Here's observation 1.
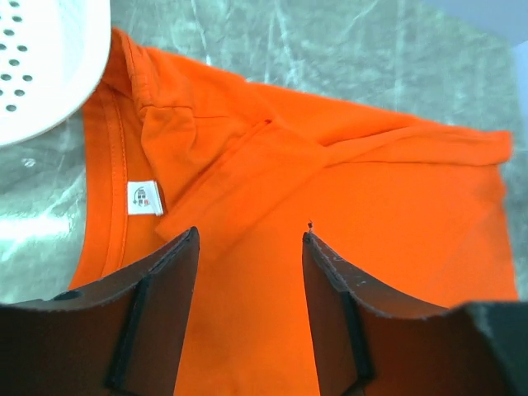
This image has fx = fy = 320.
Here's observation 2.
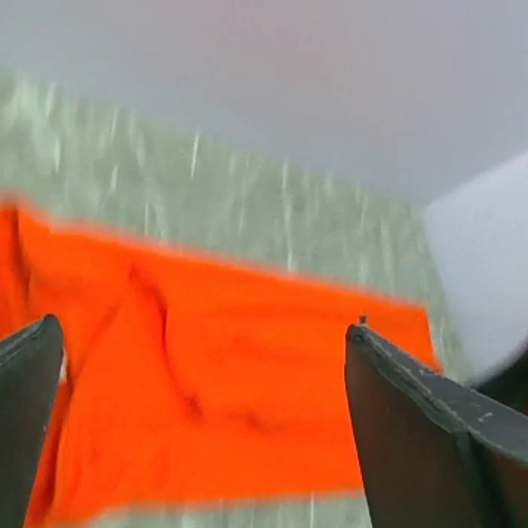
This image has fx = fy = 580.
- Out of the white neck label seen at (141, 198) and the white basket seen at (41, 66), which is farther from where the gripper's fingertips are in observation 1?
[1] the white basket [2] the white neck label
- [1]
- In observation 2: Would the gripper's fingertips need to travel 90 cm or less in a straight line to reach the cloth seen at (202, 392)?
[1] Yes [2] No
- [1]
